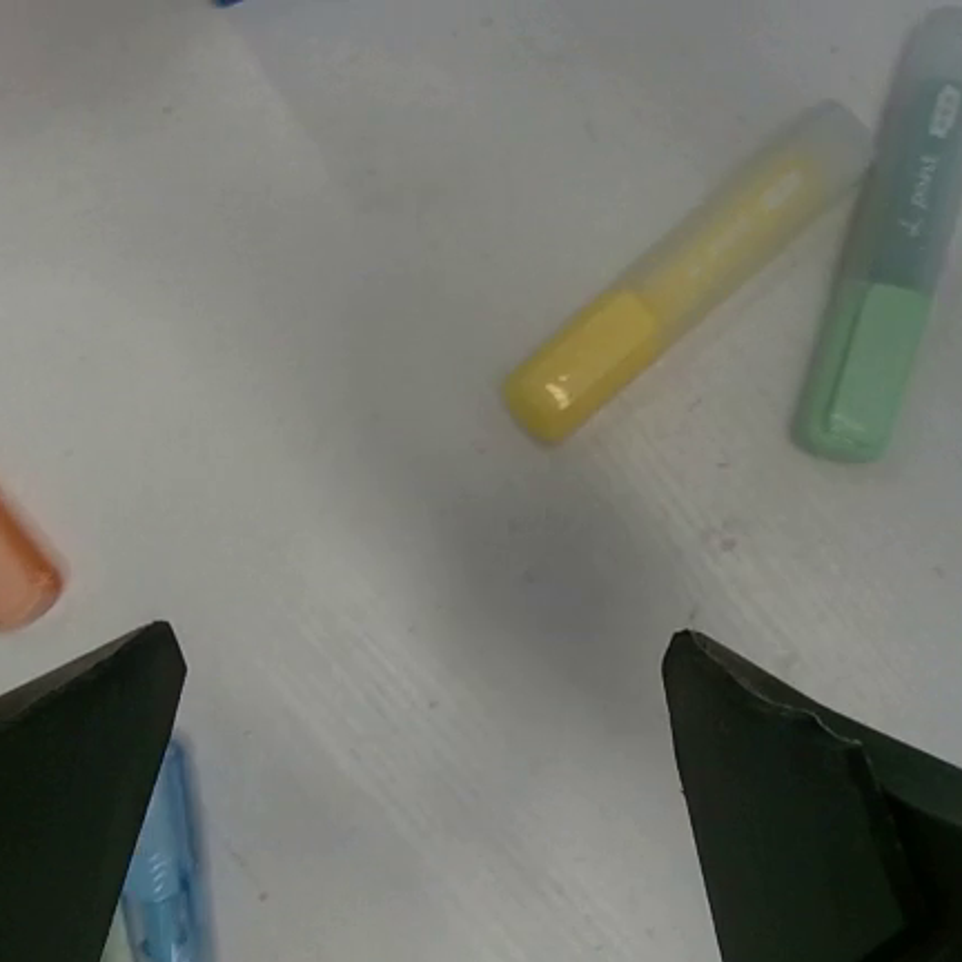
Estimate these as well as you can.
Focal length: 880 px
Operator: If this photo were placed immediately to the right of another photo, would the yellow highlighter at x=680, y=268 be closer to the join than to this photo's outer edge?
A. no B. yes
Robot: A
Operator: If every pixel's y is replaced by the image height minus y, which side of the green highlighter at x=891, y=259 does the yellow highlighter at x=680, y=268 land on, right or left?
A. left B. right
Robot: A
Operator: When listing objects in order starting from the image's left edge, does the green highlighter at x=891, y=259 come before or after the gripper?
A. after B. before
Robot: A
